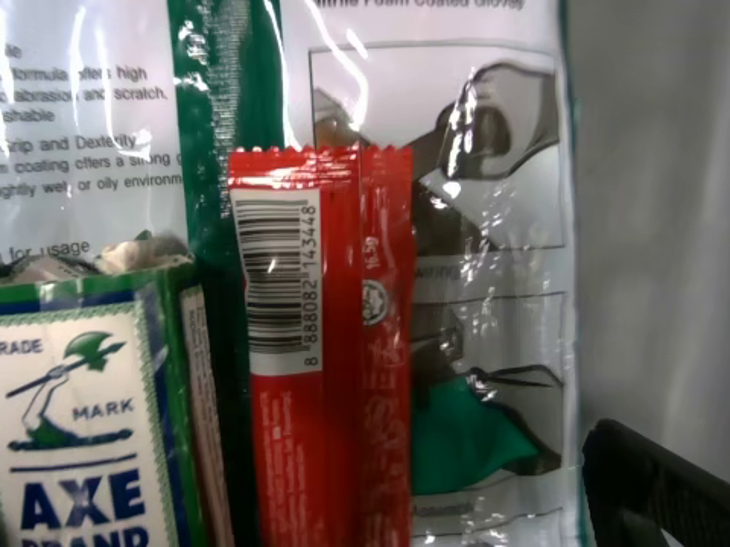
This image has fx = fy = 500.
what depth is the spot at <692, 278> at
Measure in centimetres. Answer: about 12.5 cm
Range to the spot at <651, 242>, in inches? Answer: about 5.0 in
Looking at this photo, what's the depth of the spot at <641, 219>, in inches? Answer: about 5.0 in
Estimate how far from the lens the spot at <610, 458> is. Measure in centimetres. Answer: about 8.2 cm
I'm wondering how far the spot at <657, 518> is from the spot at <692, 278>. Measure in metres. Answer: about 0.076 m
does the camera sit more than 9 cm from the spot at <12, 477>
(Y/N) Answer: N
